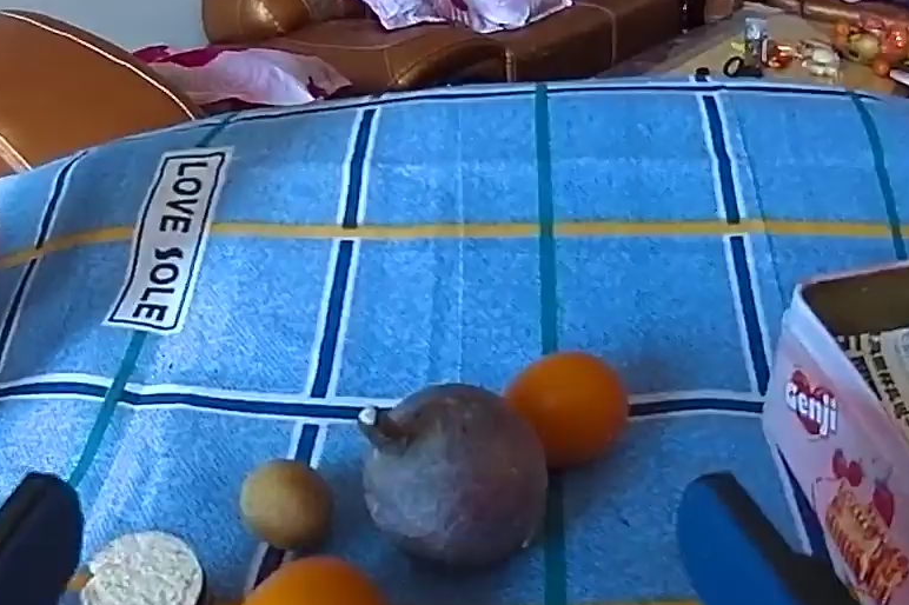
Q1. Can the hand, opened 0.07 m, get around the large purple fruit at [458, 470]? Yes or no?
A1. yes

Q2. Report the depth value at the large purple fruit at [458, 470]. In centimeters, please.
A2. approximately 16.3 cm

